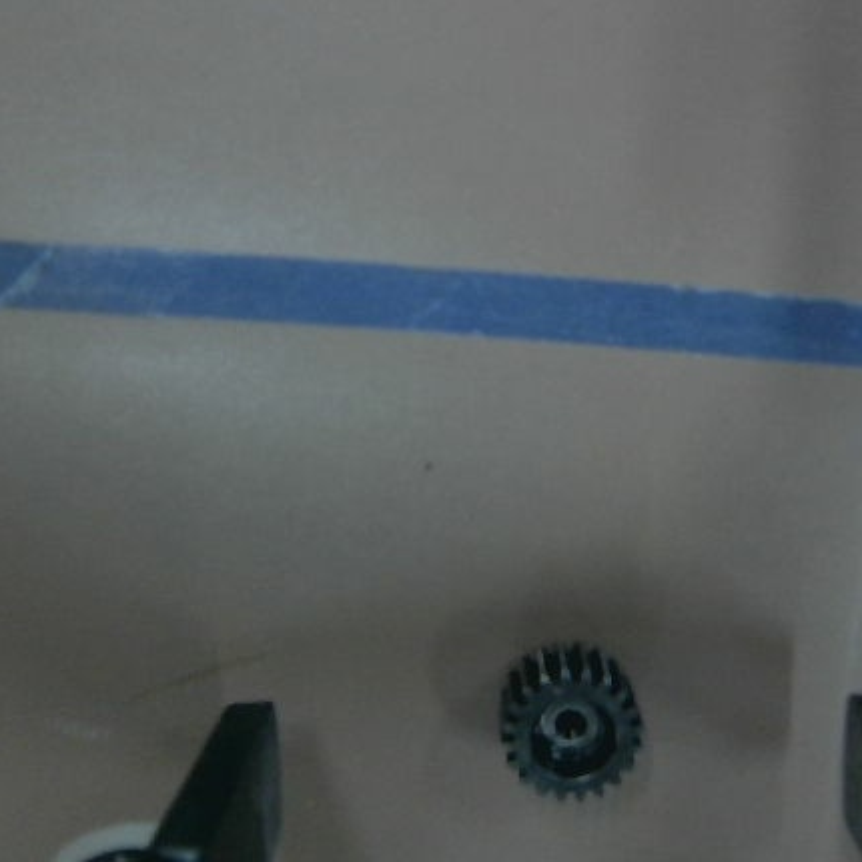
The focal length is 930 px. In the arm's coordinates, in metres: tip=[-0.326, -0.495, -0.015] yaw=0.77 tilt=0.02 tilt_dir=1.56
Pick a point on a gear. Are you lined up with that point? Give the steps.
Gear: pixel (568, 706)
Spot straight below the gripper: (554, 717)
Gap right in the picture ≈ 0.001 m
Gap up in the picture ≈ 0.009 m
Picture right, in the arm's axes = (cos(yaw), sin(yaw)) = (cos(0.77), sin(0.77)) = (0.718, 0.696)
Picture up, in the arm's axes = (-sin(yaw), cos(yaw)) = (-0.696, 0.718)
Move = gap right × picture right + gap up × picture up = 0.001 × (0.718, 0.696) + 0.009 × (-0.696, 0.718) = (-0.006, 0.007) m
Goal = tip + move = (-0.326, -0.495) + (-0.006, 0.007) = (-0.332, -0.488) m
Length of the move = √((-0.006)² + 0.007²) = 0.009 m
Lined up (within 0.02 m)? 0.009 < 0.02, so yes
